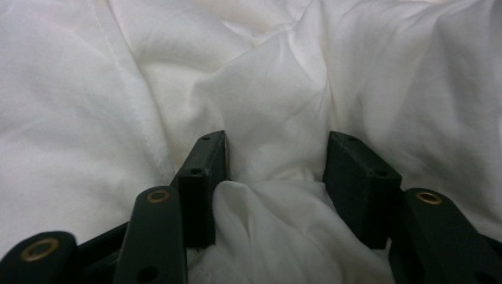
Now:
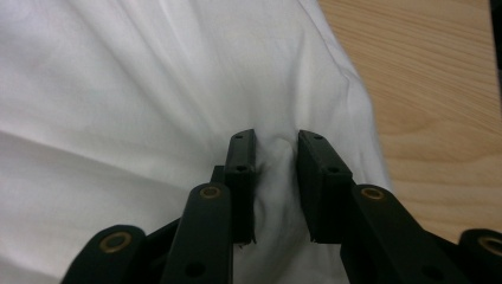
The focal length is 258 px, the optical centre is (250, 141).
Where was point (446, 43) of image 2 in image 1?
out of view
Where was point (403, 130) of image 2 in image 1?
out of view
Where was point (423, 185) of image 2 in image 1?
out of view
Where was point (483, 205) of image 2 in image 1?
out of view
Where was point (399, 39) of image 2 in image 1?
out of view
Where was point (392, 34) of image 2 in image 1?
out of view
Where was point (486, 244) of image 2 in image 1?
on the gripper
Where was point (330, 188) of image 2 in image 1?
on the gripper
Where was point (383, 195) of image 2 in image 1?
on the gripper
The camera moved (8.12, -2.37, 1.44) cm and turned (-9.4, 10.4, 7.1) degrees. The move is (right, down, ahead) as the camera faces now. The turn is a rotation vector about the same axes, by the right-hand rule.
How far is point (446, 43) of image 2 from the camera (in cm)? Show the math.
Same point in image 1: out of view, so can't triangulate
Depth ~ 16.2 cm
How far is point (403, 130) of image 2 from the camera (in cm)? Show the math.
Same point in image 1: out of view, so can't triangulate
Depth ~ 13.6 cm
